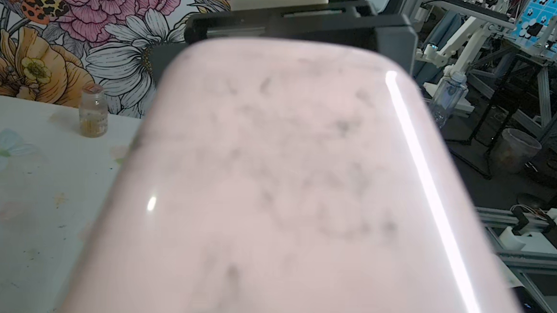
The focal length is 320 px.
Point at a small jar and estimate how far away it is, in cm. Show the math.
Pixel: (93, 107)
Edge pixels: (93, 83), (93, 137)
Size in the image = 137 − 83 = 54 px
Actual size ≈ 10.5 cm
Distance from the camera = focal length × actual size ÷ size in the image = 320 × 10.5 ÷ 54 = 62.2 cm
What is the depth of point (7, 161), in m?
0.569
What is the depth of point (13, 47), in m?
0.709
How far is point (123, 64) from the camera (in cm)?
75.0
